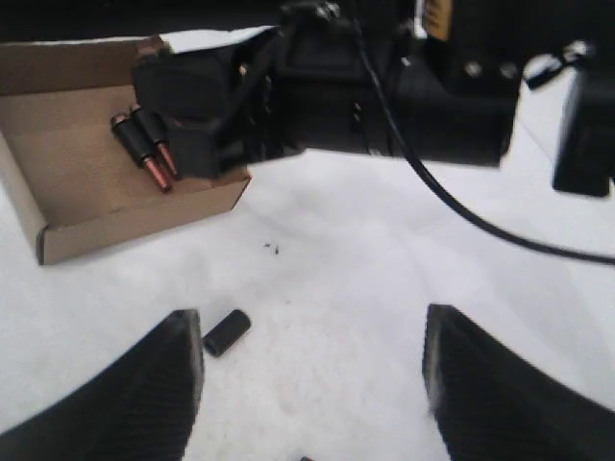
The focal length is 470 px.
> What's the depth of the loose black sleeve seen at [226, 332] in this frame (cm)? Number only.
32.6
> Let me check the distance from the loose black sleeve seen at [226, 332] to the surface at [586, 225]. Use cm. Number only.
52.3
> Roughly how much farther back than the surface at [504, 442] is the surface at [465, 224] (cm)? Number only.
44.6
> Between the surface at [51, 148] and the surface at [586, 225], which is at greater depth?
surface at [586, 225]
